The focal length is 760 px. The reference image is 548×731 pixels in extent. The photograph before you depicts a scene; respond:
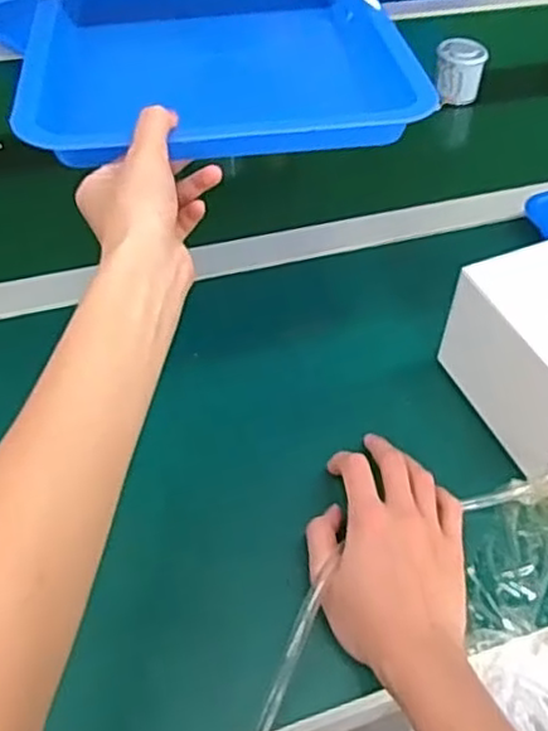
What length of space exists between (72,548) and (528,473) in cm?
32.1

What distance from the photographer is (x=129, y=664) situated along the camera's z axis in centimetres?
48.6

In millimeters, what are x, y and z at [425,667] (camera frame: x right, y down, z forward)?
(76, 148, 390)

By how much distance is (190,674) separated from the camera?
0.495 metres

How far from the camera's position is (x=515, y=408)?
50.7 centimetres

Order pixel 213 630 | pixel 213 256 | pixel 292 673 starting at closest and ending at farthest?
pixel 292 673, pixel 213 630, pixel 213 256

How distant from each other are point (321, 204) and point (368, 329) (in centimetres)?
43.6

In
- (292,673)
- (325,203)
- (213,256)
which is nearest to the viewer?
(292,673)

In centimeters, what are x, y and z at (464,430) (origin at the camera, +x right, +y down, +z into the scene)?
(14.0, 4.7, 55.5)

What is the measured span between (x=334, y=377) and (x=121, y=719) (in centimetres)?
26.3

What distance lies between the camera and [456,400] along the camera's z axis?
1.870 feet

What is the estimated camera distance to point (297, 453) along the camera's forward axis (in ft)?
1.853

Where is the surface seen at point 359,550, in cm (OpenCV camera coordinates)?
(5.0, 10.5, 44.7)

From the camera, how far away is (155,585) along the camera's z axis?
1.667 feet

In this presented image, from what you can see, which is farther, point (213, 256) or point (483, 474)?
point (213, 256)

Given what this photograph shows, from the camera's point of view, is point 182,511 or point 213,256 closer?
point 182,511

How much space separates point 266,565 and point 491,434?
184 mm

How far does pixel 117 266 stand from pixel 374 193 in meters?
0.695

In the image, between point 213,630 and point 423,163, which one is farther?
point 423,163

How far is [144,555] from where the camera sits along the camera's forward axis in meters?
0.512

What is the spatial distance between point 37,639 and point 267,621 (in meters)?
0.250

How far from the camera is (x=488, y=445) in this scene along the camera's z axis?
21.38 inches

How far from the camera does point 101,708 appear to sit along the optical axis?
470 millimetres
